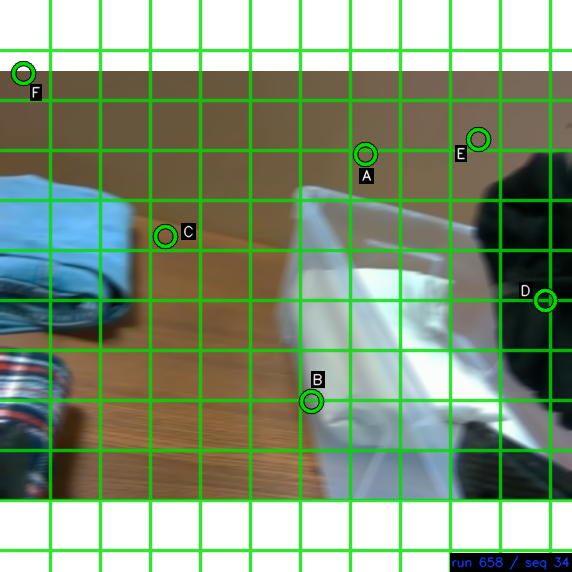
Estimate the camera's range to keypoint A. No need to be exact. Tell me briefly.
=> It's 23 in away.
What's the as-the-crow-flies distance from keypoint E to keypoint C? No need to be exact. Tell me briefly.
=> It comes to 16 in.
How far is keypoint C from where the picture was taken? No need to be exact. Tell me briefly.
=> Somewhere near 22 in.
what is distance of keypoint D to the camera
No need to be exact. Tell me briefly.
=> 13 in, roughly.
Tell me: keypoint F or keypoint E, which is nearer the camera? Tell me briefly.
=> Keypoint F is closer to the camera.
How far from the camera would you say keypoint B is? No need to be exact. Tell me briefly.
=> Keypoint B sits about 14 in away.
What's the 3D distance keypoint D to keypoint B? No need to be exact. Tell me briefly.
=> Straight line: 7 in.
